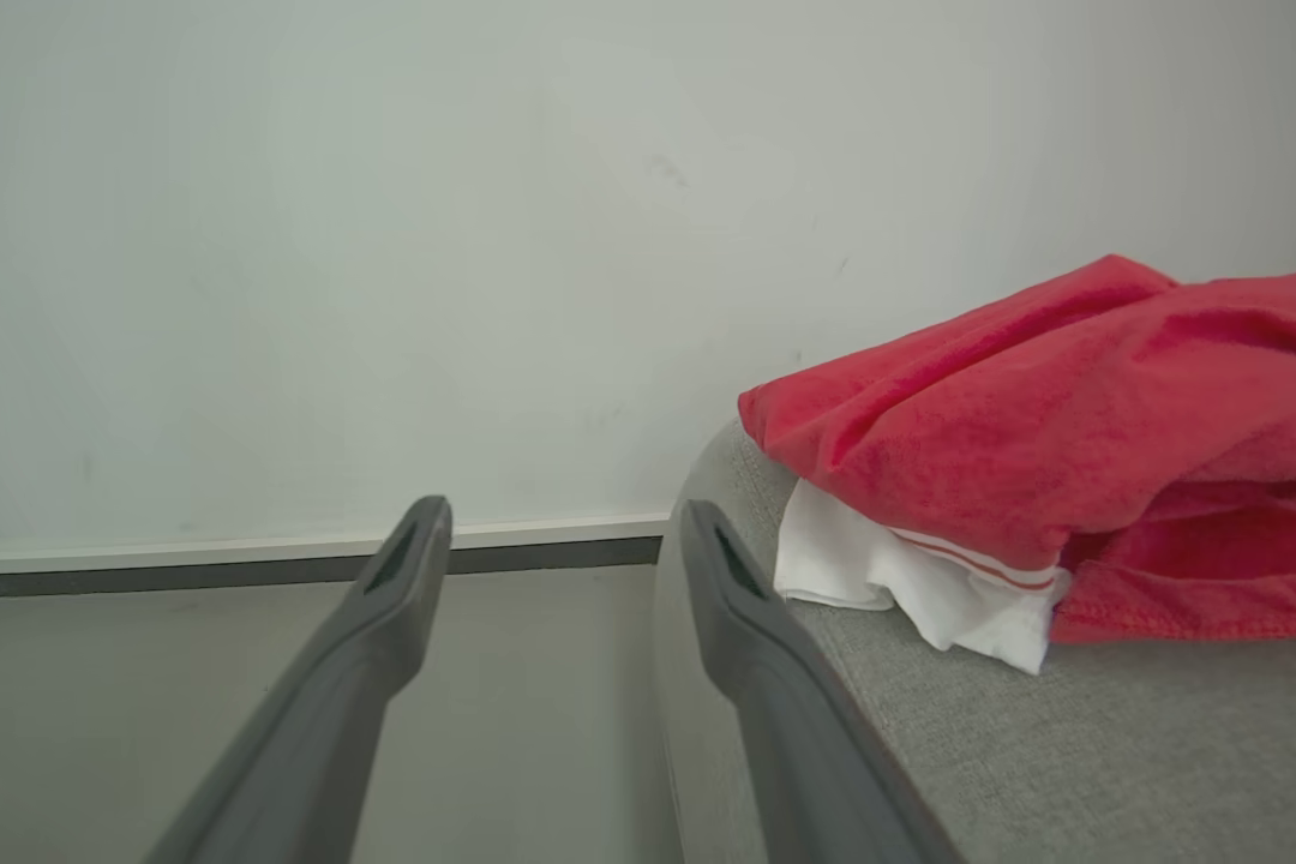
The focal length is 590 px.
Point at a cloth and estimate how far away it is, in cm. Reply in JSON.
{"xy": [849, 565], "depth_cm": 21.6}
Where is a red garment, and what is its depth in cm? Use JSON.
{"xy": [1095, 427], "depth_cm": 14.4}
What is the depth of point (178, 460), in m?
0.627
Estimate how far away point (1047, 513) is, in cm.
14.6
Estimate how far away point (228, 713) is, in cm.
57.0
